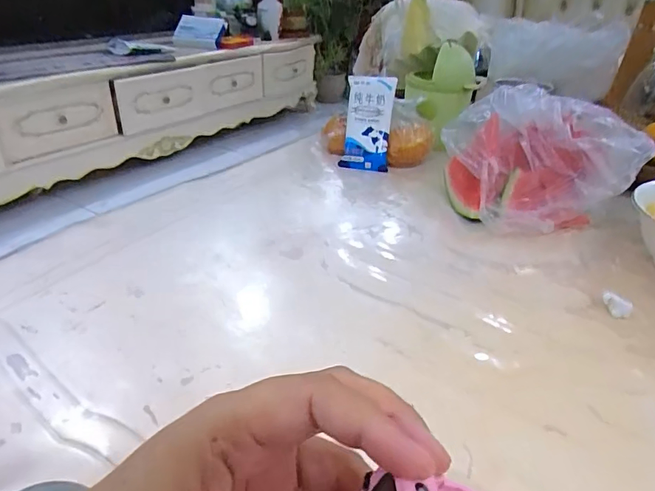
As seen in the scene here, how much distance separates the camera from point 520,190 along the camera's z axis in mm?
627

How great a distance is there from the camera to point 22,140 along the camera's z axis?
164.2 cm

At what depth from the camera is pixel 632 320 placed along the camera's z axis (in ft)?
1.59

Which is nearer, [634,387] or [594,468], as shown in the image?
[594,468]

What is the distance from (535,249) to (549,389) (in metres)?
0.25

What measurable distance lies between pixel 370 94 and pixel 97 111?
1322mm

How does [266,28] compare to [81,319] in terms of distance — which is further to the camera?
[266,28]

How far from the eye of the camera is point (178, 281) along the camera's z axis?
0.52 m

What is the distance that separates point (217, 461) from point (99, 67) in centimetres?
193.8

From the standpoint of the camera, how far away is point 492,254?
597 mm

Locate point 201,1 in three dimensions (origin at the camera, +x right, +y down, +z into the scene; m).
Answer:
(-0.666, -1.290, 2.443)

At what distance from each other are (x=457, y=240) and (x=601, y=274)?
17.5cm

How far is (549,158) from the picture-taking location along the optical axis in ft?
2.07

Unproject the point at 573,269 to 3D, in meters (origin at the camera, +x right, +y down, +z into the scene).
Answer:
(0.300, 0.029, 0.565)

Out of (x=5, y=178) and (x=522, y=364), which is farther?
(x=5, y=178)

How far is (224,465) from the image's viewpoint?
0.508 ft

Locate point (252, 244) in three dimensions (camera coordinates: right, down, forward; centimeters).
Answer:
(-9.6, -0.2, 59.3)

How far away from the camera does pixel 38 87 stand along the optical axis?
1582 millimetres

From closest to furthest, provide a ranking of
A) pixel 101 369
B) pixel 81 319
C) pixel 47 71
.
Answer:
pixel 101 369 < pixel 81 319 < pixel 47 71

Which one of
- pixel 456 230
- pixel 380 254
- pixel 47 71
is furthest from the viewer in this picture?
pixel 47 71

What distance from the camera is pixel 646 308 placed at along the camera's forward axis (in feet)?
1.65

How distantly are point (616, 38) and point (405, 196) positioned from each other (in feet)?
1.69

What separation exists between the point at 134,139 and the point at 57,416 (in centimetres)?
179.0
